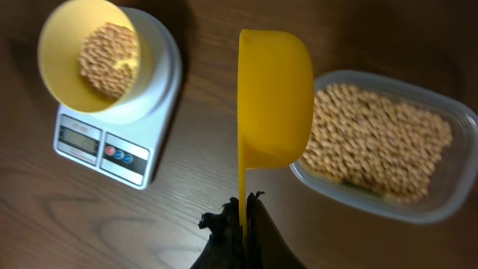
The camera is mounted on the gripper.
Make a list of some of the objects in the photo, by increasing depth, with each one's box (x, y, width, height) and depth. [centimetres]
- clear plastic container: [291, 70, 187, 153], 21.8 cm
- yellow cup: [38, 0, 114, 114], 26.8 cm
- white digital kitchen scale: [54, 7, 128, 182], 31.8 cm

